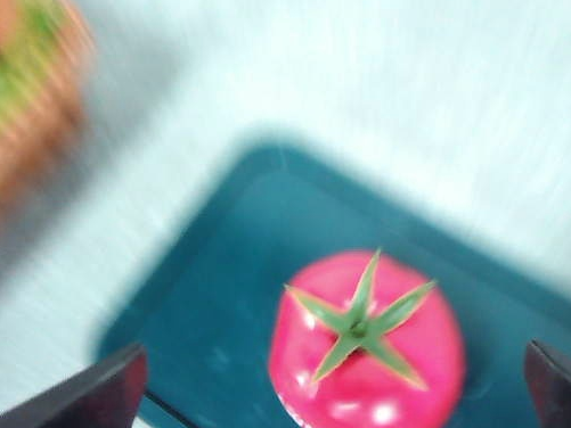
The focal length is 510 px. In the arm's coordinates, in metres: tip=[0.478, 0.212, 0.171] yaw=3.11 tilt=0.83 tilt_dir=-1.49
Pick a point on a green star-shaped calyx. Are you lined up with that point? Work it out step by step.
Green star-shaped calyx: at (360, 324)
Going straight down, the gripper lands at: (358, 400)
Gap right in the image ≈ 0.002 m
Gap up in the image ≈ 0.026 m
Image right, in the arm's axes = (cos(yaw), sin(yaw)) = (cos(3.11), sin(3.11)) = (-1.000, 0.032)
Image up, in the arm's axes = (-sin(yaw), cos(yaw)) = (-0.032, -1.000)
Move = gap right * image right + gap up * image up = 0.002 * (-1.000, 0.032) + 0.026 * (-0.032, -1.000) = (-0.003, -0.026) m
New position = tip + move = (0.478, 0.212) + (-0.003, -0.026) = (0.475, 0.186) m
Distance to move = sqrt((-0.003)^2 + (-0.026)^2) = 0.026 m
Lined up (within 0.02 m)? 0.026 >= 0.02, so no
